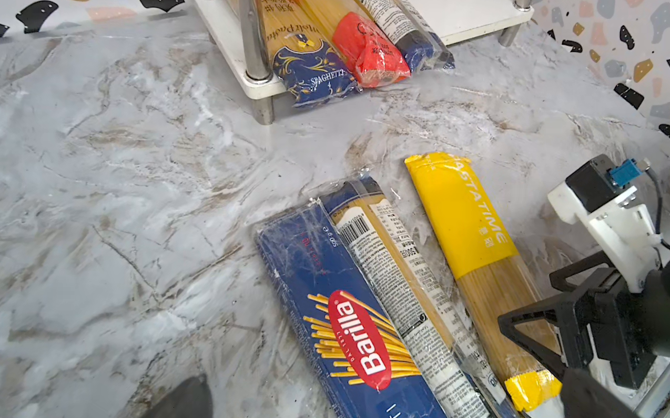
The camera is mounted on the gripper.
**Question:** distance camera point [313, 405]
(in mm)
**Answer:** Roughly 309 mm from the viewpoint.

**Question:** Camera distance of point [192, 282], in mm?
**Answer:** I'd say 357 mm.

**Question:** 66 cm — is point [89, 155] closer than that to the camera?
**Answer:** Yep

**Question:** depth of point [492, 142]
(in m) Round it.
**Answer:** It's 0.47 m away.

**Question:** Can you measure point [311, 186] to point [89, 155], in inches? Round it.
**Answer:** Estimated: 9 in.

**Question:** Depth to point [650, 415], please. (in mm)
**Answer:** Maybe 309 mm.

